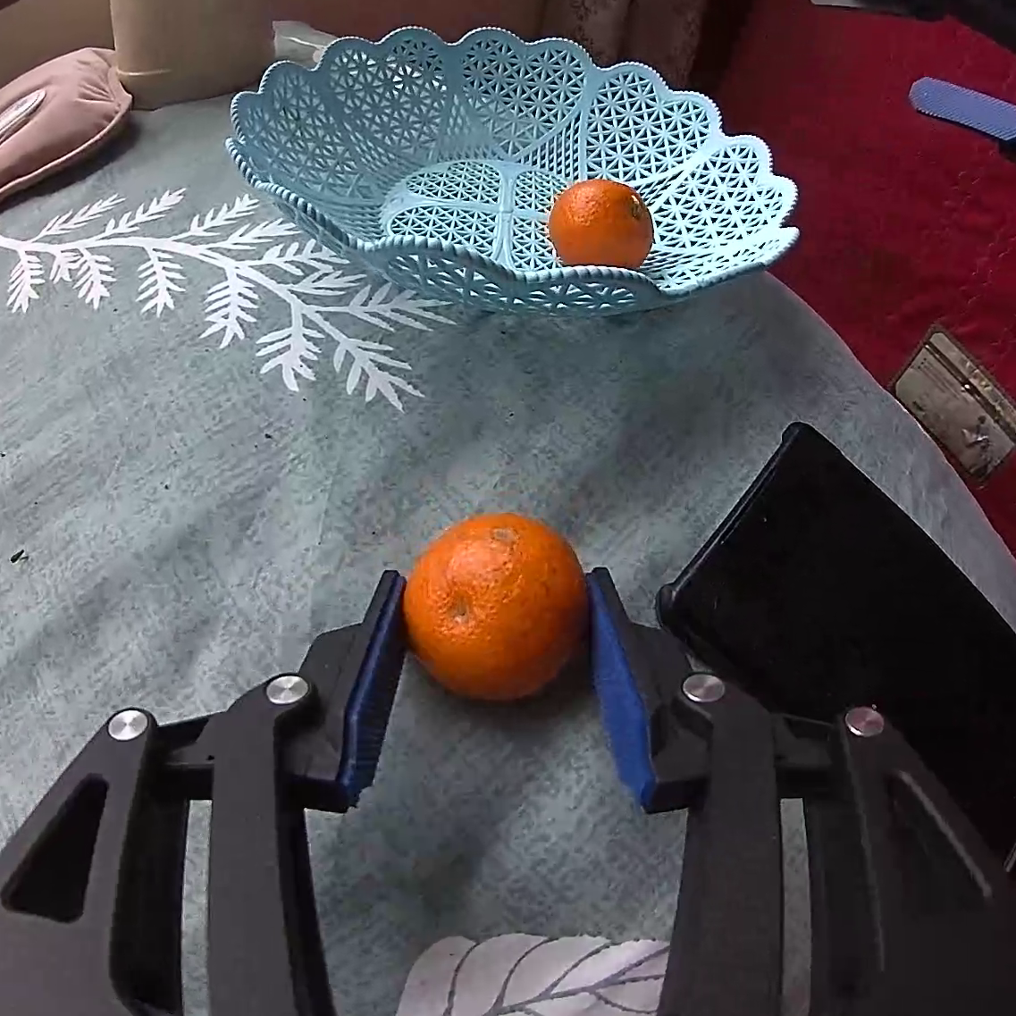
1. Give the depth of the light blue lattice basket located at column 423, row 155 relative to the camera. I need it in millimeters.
237 mm
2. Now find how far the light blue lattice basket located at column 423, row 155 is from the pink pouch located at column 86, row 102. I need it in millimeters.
212 mm
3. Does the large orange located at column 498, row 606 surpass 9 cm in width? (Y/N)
N
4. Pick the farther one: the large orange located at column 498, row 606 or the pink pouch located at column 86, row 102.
the pink pouch
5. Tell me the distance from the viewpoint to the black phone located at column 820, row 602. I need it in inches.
5 in
